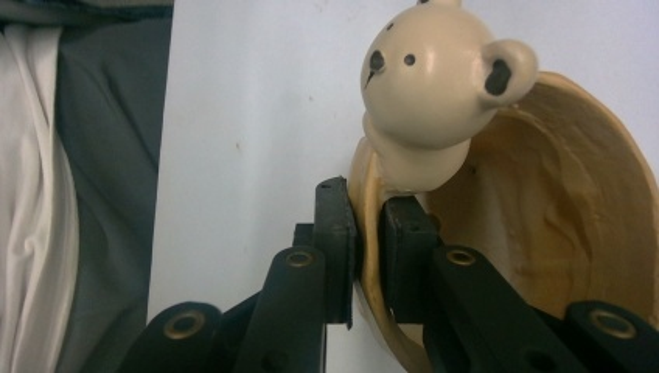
Q: Which is nearer to the camera, would you say: pixel (316, 115) or pixel (109, 288)?
A: pixel (109, 288) B: pixel (316, 115)
A: B
Q: Estimate the camera's range to pixel (81, 243).
A: 94cm B: 57cm C: 21cm D: 34cm
A: C
Q: Report the depth value at pixel (237, 137).
A: 34cm B: 16cm
A: B
